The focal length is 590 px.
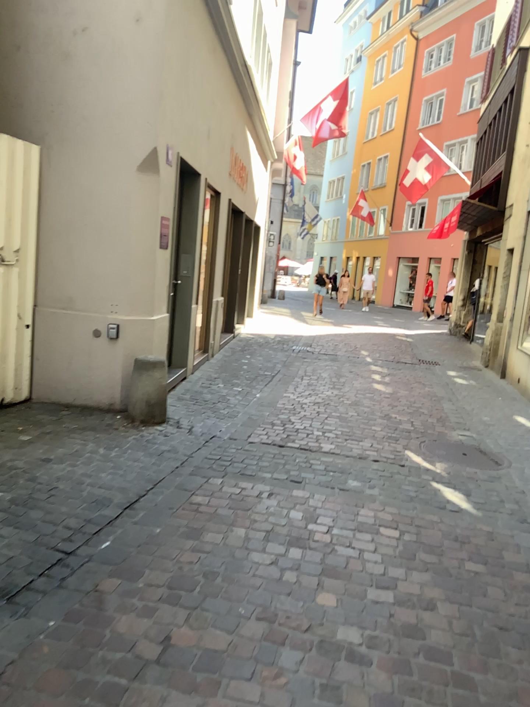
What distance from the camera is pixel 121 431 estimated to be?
463 centimetres

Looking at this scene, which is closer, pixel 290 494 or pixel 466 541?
pixel 466 541

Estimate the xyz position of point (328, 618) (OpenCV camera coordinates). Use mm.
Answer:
(253, 1083, 2383)

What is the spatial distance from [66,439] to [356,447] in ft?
7.38

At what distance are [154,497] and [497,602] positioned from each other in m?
1.89

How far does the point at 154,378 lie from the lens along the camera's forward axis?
485cm

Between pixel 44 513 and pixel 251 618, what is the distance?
1.34 m

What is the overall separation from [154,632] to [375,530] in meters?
1.50

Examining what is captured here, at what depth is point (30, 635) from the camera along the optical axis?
2.13 meters

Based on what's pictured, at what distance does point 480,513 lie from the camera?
3.71m

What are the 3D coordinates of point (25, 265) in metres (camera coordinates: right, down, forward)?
(-2.03, -0.72, 4.93)

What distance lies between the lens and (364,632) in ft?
7.60

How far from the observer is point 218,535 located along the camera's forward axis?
3.02 metres

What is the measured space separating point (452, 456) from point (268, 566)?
8.46 feet

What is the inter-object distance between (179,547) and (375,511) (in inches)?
50.7

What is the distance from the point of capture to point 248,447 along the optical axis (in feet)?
15.0

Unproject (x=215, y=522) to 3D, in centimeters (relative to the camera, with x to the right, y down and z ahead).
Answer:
(-28, 92, 318)

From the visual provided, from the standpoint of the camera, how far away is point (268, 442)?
476 cm

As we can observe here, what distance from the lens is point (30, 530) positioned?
9.43 feet
